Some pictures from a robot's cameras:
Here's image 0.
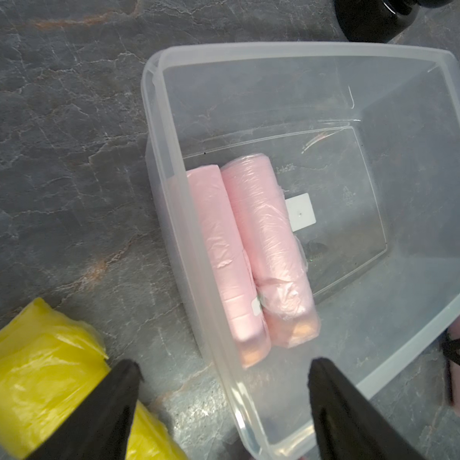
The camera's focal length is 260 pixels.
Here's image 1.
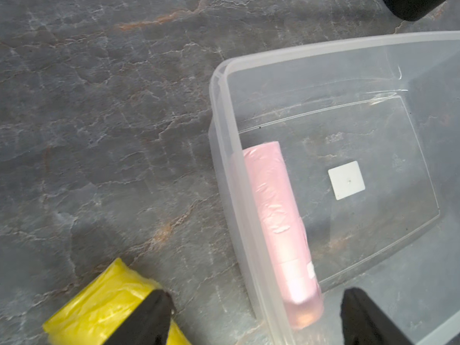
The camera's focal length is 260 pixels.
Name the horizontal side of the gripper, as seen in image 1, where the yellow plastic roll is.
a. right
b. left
b
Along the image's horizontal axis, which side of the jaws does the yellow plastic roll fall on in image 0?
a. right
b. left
b
